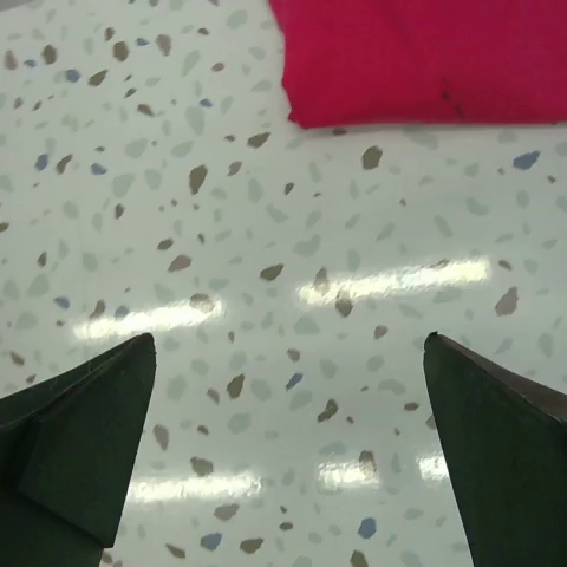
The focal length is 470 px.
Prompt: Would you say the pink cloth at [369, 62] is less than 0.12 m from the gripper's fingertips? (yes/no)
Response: No

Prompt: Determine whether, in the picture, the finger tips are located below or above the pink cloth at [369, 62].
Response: Below

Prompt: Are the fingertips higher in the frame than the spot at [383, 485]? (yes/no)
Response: Yes

